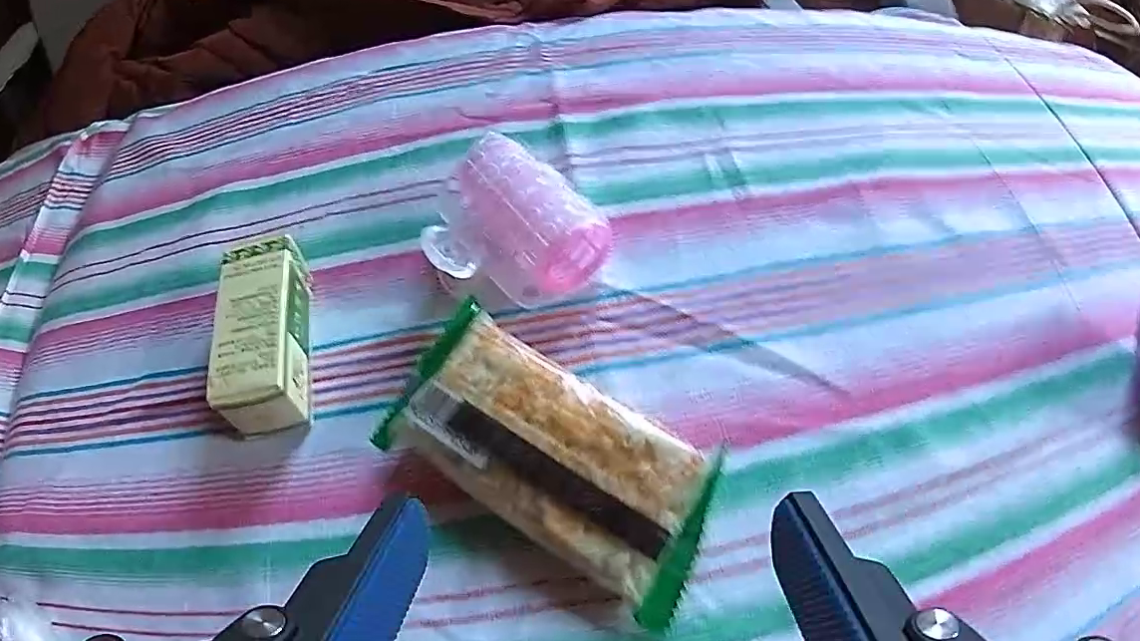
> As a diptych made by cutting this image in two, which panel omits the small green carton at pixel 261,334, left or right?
right
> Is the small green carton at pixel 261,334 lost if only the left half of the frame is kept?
no
